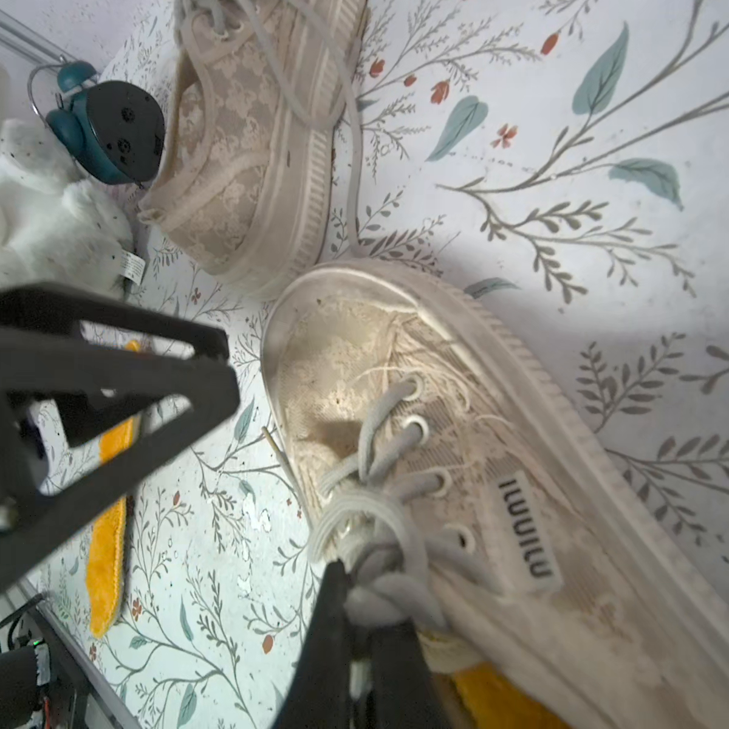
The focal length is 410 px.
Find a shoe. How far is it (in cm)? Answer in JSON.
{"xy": [238, 198], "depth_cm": 21.2}
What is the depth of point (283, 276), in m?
0.239
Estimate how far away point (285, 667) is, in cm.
21.7
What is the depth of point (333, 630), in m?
0.072
